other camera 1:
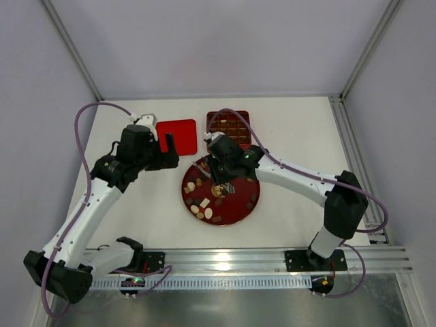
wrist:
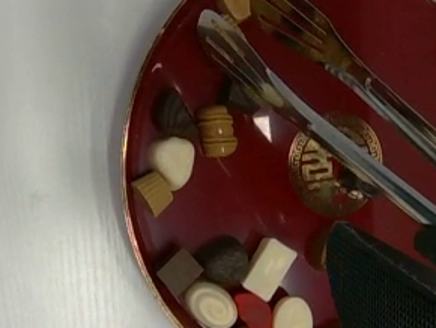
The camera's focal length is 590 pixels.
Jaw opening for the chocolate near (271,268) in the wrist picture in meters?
The real width of the chocolate near (271,268) in the wrist picture is roughly 0.024 meters.
